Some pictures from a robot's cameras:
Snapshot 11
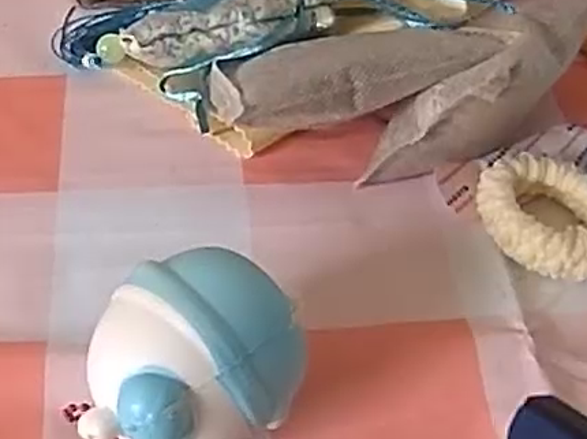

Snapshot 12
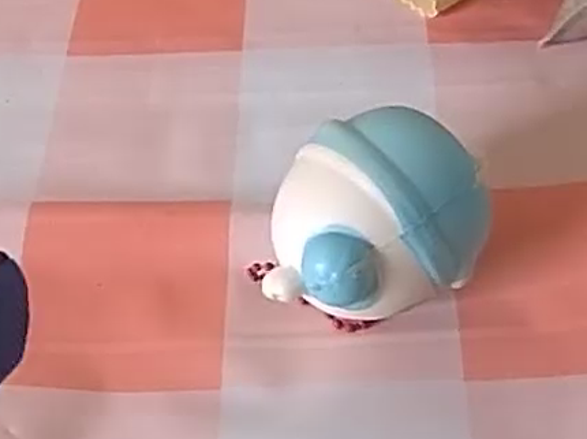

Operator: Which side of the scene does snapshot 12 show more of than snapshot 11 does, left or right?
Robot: Left
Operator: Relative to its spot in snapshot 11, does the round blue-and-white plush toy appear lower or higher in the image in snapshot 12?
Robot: Higher
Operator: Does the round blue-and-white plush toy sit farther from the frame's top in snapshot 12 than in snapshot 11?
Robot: No
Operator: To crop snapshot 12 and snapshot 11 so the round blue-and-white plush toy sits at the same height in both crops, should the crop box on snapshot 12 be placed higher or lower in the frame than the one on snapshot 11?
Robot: Higher
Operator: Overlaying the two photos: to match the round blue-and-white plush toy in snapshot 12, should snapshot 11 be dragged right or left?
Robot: Right
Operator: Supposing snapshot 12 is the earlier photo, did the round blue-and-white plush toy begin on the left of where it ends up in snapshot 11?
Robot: No
